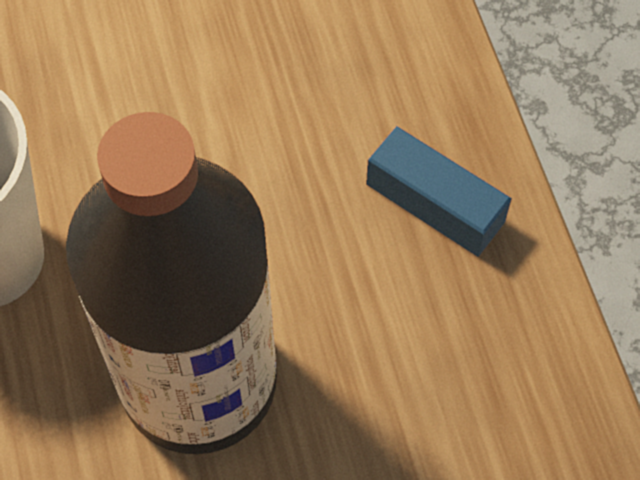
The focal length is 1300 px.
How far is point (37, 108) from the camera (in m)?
0.639
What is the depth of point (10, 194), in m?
0.511
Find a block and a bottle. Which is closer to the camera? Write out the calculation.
Block: at (437, 191), depth ≈ 58.9 cm
Bottle: at (176, 287), depth ≈ 42.8 cm
Depths: 42.8 < 58.9
Closer: bottle
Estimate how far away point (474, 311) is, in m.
0.591
